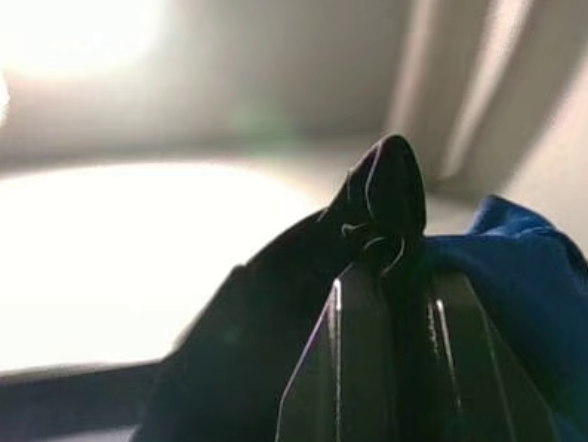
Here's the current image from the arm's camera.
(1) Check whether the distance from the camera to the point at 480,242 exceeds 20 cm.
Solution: no
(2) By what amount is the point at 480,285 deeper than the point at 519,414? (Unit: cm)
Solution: approximately 3.4 cm
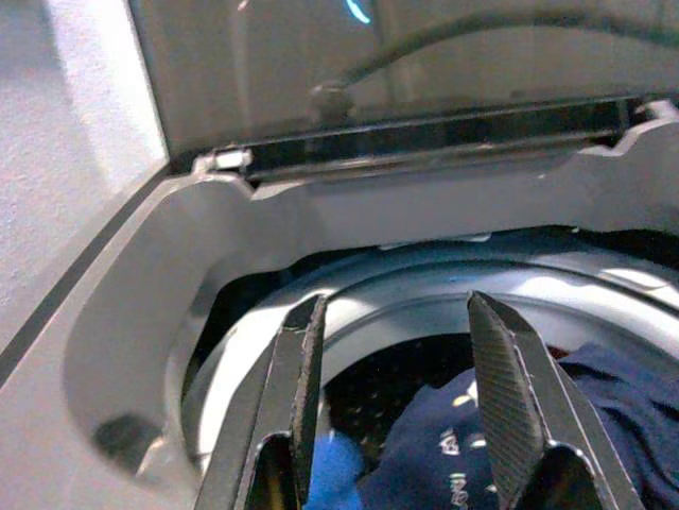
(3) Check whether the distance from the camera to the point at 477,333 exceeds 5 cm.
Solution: yes
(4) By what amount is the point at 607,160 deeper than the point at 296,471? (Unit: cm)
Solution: approximately 25.9 cm
